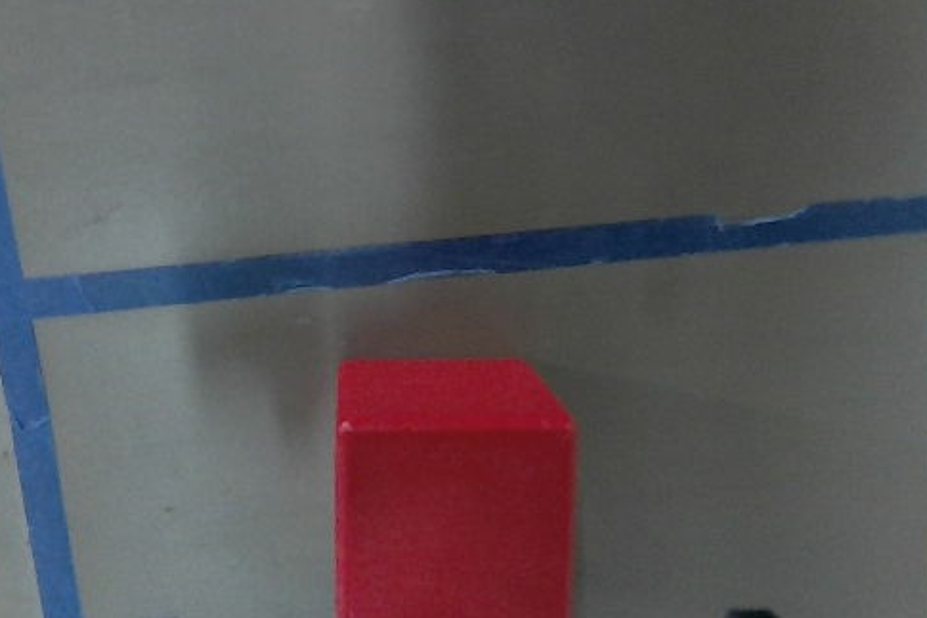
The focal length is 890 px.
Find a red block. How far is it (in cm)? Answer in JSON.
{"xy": [455, 452], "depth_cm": 17.6}
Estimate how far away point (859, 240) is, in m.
0.221
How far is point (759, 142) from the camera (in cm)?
21.5
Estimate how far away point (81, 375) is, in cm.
21.9
